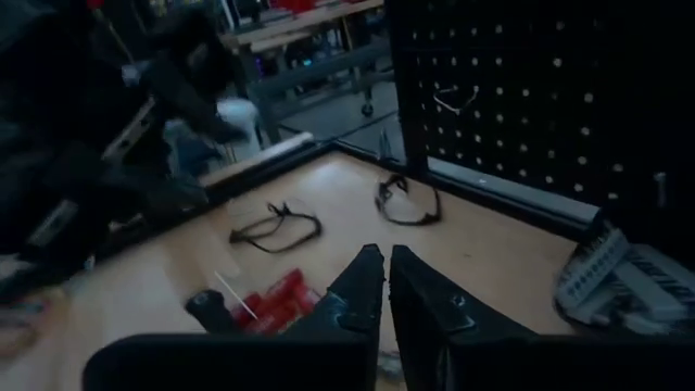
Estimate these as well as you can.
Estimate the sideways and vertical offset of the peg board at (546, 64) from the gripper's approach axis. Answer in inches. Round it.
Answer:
right: 7 inches, up: 2 inches
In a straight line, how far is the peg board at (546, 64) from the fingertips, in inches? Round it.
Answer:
approximately 13 inches
